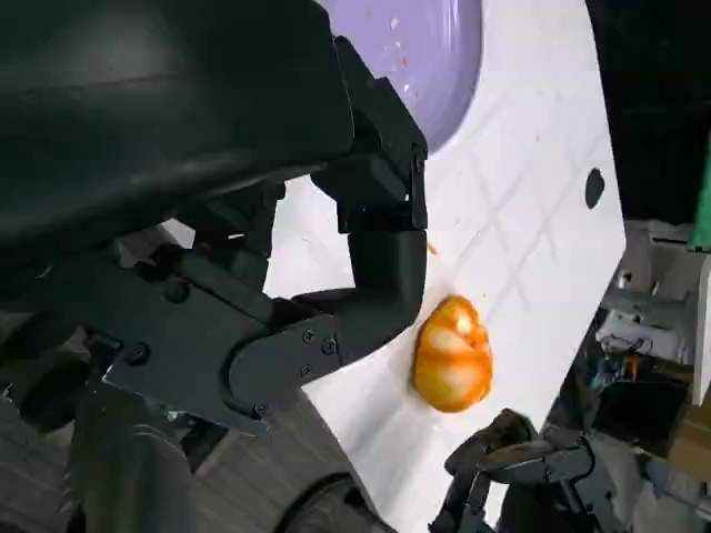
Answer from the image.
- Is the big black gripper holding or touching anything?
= Nothing that I can see
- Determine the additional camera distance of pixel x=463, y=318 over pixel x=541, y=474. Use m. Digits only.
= 0.166
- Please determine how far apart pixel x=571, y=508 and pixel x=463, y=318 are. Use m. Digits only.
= 0.185
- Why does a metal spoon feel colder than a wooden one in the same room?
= Metal conducts heat away from your hand faster than wood does.
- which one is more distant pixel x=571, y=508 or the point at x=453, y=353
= point at x=453, y=353
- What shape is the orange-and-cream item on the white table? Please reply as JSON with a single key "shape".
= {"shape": "roughly oval"}
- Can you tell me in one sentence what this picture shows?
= A black robot gripper hovers over a white table with a purple dish and a shiny orange-and-cream lump on it, while another dark mechanical arm reaches in from the bottom and clutter fills the background.
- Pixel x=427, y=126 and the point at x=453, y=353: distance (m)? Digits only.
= 0.196
